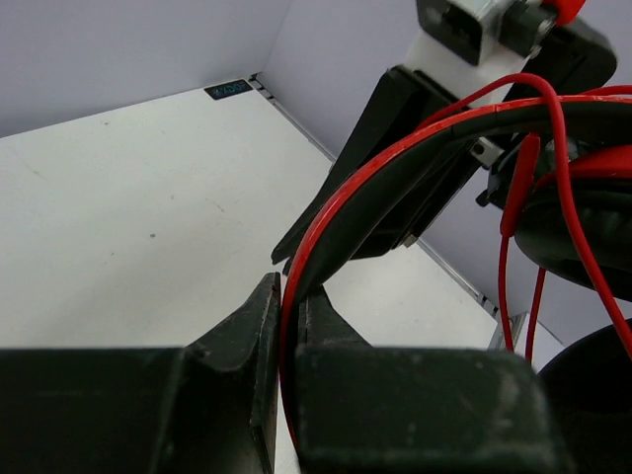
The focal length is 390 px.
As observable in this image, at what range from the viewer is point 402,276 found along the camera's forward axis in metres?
0.679

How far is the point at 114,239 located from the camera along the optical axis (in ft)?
1.587

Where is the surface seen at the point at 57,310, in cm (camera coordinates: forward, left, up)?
(41.2, 26.9, -7.5)

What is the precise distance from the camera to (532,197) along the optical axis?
0.456 feet

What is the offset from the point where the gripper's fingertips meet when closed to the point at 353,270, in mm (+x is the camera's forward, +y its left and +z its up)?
(485, -78, -31)

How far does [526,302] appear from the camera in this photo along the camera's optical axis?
75.3 cm

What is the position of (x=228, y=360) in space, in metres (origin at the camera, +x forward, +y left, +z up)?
(0.069, 0.014, -0.022)

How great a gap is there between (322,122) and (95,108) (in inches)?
17.01

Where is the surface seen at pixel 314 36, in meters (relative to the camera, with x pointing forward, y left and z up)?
(0.744, -0.012, 0.395)

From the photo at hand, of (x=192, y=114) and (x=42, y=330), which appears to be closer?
(x=42, y=330)

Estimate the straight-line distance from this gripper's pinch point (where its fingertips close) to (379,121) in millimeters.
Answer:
113

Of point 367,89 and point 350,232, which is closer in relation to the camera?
point 350,232

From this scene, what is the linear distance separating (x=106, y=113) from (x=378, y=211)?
1.966ft

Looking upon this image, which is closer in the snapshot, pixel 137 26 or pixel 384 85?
pixel 384 85

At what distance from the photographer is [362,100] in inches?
29.58

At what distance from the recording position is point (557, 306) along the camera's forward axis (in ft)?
2.395

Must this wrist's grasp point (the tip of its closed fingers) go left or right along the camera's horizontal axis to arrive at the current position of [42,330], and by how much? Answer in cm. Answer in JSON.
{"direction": "left", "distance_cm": 26.9}

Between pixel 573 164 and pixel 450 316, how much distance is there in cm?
59.1

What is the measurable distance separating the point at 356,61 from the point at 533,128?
2.162 ft

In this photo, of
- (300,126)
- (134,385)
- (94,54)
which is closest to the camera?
(134,385)

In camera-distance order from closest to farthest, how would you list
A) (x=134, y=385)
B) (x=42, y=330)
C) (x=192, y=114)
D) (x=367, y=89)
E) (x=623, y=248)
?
1. (x=134, y=385)
2. (x=623, y=248)
3. (x=42, y=330)
4. (x=192, y=114)
5. (x=367, y=89)

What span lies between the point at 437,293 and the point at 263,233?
0.335 metres

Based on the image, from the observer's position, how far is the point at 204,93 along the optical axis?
0.714 meters

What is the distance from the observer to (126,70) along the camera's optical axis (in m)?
0.570

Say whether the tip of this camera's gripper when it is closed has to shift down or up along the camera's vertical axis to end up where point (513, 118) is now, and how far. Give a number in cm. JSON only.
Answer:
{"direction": "up", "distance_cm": 5.7}

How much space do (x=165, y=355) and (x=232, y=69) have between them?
811 millimetres

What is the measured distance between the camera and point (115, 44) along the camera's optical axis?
1.720 feet
